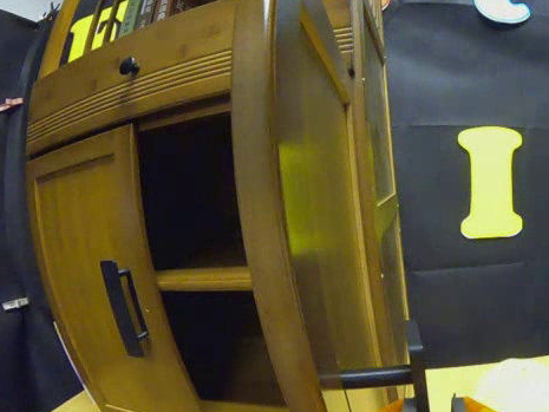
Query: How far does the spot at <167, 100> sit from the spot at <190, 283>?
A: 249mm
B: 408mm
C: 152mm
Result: A
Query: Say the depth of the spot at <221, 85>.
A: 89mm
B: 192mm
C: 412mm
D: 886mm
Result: C
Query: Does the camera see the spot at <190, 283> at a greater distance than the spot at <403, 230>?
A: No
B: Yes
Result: A
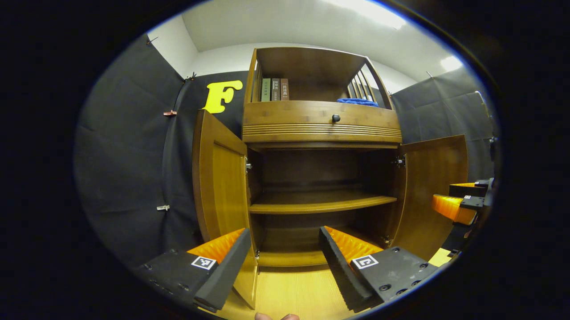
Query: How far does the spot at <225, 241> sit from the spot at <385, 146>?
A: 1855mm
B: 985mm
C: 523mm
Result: C
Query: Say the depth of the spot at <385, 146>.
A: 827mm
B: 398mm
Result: B
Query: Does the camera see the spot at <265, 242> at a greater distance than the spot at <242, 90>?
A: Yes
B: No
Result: B
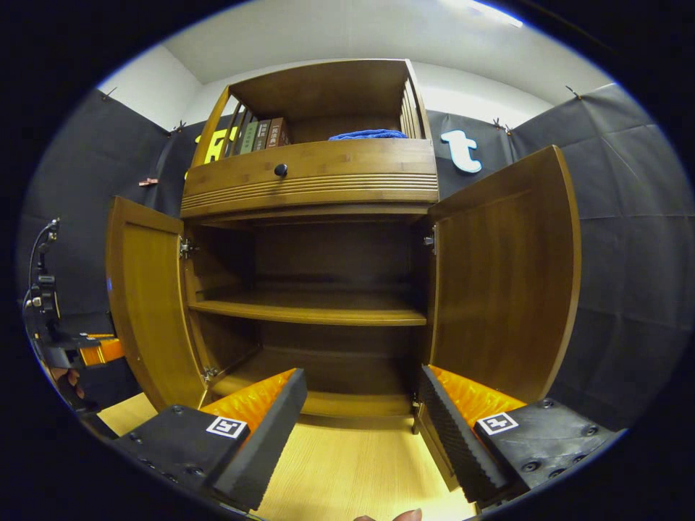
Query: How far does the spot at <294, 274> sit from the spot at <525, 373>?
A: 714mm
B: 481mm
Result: A
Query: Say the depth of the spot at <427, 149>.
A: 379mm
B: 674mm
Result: A
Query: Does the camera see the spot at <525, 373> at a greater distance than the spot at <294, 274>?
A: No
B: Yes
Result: A
